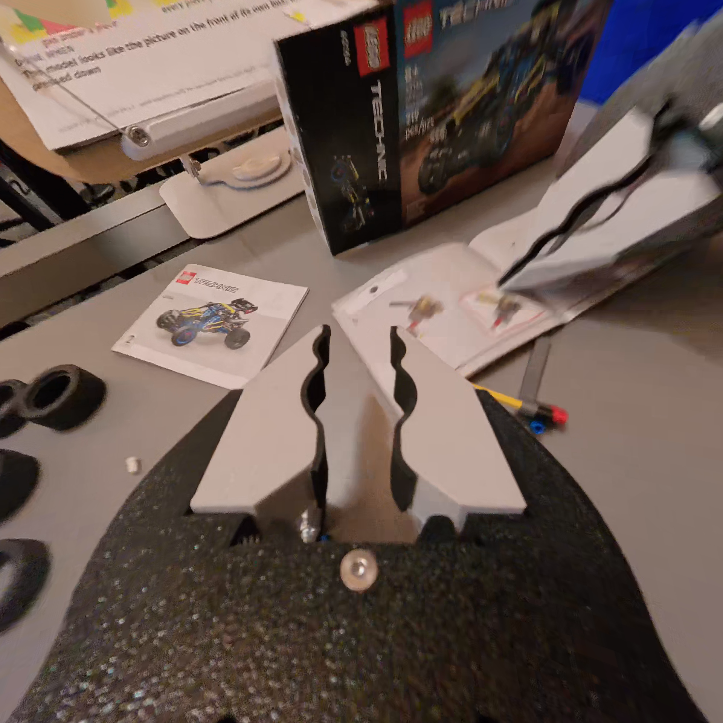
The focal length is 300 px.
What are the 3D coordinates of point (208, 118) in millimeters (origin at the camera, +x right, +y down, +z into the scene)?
(-111, -176, 219)

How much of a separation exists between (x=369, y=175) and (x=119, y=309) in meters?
0.251

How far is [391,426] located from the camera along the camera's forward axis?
0.188 m

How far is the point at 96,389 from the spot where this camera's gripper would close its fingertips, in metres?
0.209

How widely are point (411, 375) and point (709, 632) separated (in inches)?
6.58

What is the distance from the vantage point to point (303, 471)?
2.74 inches

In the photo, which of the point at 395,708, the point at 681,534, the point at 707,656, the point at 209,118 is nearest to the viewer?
the point at 395,708

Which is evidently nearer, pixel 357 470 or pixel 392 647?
pixel 392 647

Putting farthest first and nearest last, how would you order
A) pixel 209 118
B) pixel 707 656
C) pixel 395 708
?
1. pixel 209 118
2. pixel 707 656
3. pixel 395 708

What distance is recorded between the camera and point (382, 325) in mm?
220

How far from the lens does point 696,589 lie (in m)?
0.132

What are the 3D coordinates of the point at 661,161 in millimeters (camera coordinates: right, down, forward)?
(164, -109, 166)

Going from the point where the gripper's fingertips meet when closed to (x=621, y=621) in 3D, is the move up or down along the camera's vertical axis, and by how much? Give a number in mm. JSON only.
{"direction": "down", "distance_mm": 55}

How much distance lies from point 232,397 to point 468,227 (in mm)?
262

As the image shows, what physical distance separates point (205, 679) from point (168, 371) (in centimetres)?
23.5

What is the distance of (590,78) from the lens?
1.111 feet

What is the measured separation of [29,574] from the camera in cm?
16.0

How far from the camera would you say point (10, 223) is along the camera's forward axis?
5.529 feet

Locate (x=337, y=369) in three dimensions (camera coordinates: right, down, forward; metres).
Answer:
(-0.017, 0.005, 0.215)

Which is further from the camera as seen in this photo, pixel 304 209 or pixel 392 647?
pixel 304 209

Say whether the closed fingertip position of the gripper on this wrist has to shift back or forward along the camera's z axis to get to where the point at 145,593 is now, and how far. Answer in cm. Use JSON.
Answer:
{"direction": "back", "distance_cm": 10.2}

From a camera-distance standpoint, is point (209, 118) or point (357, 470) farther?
point (209, 118)

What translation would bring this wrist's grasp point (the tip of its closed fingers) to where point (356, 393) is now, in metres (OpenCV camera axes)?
(-0.003, 0.036, 0.051)

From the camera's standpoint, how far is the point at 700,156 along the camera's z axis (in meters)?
0.152

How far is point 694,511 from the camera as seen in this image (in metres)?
0.146

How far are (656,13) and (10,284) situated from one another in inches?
26.72
